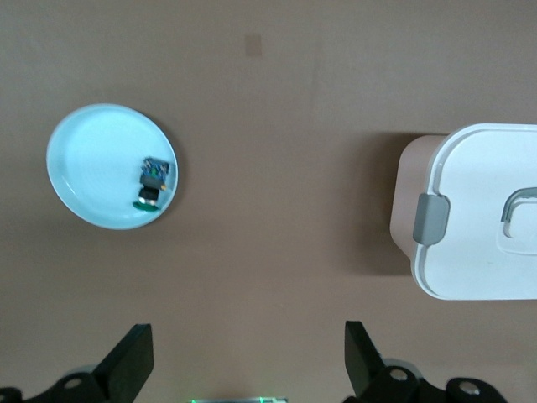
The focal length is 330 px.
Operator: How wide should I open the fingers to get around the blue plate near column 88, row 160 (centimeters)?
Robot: 18.6 centimeters
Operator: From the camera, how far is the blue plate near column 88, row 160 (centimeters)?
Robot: 49.0 centimeters
